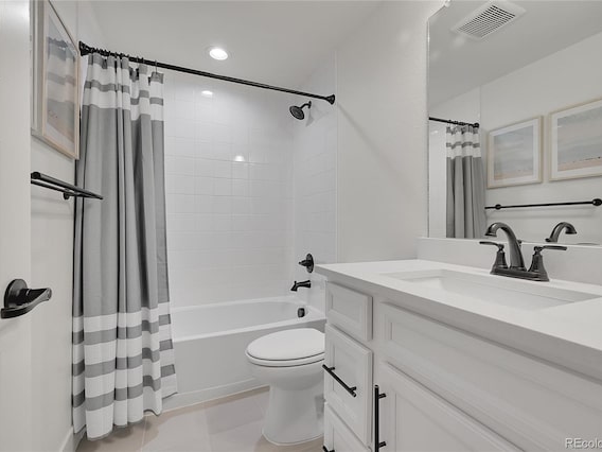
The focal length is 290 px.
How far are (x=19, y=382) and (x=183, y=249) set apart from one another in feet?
6.46

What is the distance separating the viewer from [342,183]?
2.06 metres

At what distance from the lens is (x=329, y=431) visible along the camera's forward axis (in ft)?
3.42

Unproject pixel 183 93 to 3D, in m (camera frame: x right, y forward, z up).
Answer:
(-1.01, 2.49, 1.13)

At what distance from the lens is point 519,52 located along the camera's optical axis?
3.43ft

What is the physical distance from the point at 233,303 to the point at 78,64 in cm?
197

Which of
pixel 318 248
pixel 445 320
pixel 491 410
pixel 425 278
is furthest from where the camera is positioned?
pixel 318 248

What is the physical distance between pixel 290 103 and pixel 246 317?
207 cm

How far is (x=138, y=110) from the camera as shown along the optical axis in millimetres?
1688

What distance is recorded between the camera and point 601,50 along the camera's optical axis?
861 mm

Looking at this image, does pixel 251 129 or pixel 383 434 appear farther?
pixel 251 129

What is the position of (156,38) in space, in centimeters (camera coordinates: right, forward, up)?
(-97, 194, 126)

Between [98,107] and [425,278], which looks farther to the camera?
[98,107]

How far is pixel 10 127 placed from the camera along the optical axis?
0.56m

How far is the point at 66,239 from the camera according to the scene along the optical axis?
4.37 feet

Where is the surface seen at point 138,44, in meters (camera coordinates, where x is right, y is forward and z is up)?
(-1.13, 2.00, 1.26)

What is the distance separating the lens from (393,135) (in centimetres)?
157

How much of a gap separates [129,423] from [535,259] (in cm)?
202

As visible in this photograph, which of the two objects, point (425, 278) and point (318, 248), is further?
point (318, 248)

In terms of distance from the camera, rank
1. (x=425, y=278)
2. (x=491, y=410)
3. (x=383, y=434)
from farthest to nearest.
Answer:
(x=425, y=278), (x=383, y=434), (x=491, y=410)

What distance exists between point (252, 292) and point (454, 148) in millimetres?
2058

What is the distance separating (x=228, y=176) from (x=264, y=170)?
0.35m

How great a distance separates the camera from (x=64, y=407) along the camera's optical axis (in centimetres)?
132
